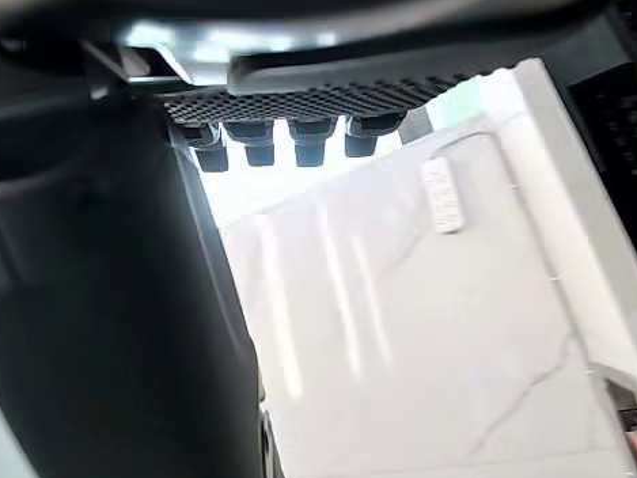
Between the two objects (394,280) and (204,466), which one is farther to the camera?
(394,280)

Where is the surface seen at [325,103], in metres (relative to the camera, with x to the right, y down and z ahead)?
(0.001, -0.025, 0.073)

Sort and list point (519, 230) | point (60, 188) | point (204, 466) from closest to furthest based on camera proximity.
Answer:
point (60, 188) → point (204, 466) → point (519, 230)

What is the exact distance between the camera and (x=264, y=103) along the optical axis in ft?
0.24

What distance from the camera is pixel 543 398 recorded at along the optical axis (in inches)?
26.32

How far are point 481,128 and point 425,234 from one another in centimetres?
24.1

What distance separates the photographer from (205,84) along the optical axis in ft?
0.19

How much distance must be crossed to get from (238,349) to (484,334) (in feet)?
2.43

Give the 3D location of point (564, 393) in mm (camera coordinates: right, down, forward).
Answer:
(371, 233, 657)

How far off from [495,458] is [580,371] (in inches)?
7.45

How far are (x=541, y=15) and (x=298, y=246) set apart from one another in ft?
2.88

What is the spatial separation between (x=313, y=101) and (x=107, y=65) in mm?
35

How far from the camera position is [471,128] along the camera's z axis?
2.759 feet

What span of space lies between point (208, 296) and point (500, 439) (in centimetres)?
75.7

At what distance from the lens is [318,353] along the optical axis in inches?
33.05

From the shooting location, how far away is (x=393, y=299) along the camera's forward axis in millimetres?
814

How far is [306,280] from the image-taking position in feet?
2.94

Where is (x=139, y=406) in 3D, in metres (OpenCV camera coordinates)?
(-0.024, 0.023, 0.055)

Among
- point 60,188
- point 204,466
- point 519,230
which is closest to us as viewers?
point 60,188

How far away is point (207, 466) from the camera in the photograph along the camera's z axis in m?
0.06

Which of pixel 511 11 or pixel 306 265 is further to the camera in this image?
pixel 306 265

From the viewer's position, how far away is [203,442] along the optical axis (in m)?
0.06
